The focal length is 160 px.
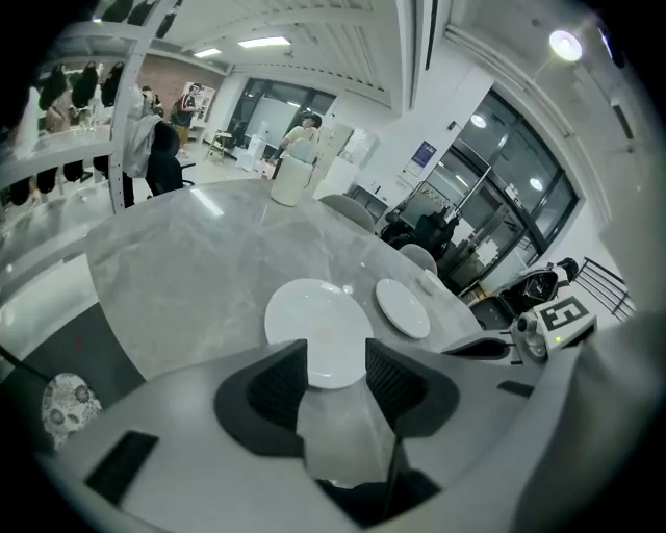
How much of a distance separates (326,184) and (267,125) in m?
2.35

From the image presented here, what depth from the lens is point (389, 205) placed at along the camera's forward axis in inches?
114.92

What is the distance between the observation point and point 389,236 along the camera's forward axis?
9.721 feet

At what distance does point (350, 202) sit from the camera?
666 millimetres

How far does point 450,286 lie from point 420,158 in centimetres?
291.4

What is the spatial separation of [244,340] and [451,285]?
4.25 m

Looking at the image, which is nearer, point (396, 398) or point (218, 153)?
point (396, 398)

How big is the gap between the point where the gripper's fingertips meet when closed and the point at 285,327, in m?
0.09

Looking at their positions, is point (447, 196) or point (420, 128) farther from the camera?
point (447, 196)

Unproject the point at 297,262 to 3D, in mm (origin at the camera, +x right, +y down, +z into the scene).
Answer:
(-71, -2, 274)

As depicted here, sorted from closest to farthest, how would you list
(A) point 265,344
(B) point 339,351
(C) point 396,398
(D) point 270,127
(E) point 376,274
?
1. (C) point 396,398
2. (A) point 265,344
3. (B) point 339,351
4. (E) point 376,274
5. (D) point 270,127

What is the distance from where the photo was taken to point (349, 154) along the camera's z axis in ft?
8.18

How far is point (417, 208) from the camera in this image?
2.80 meters

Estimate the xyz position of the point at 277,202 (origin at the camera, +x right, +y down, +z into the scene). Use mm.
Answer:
(-170, -175, 414)

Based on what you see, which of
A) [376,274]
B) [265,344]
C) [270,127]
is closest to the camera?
[265,344]

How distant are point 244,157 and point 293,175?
4.20 meters

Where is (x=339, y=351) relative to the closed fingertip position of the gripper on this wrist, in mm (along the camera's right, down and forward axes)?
(-4, 59, 76)

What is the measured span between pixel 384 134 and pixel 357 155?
29.33 inches

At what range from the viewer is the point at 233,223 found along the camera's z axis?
0.26 m

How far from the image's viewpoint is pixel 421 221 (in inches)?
88.29

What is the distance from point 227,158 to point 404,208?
4624mm

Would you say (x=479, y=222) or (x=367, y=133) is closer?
(x=367, y=133)

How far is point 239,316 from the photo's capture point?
0.507ft

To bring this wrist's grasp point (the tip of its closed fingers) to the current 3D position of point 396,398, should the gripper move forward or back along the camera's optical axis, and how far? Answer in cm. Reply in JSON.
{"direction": "back", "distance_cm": 4.9}

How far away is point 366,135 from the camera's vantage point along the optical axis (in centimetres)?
227.5

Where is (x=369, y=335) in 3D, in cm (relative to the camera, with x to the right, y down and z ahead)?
(5.1, 11.2, 22.8)

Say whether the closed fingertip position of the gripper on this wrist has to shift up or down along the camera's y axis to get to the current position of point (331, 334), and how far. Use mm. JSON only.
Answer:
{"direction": "down", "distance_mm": 42}
